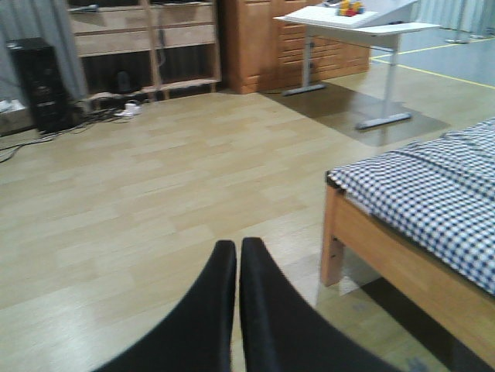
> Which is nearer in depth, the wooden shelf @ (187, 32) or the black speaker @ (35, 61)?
the black speaker
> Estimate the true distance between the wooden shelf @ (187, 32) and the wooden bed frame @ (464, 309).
roughly 298.7cm
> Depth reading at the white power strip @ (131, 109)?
roughly 311.5cm
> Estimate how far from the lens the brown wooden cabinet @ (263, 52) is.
roughly 347.9cm
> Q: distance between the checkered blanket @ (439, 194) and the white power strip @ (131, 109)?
roughly 260.4cm
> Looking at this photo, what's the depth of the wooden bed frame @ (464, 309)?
roughly 86.7cm
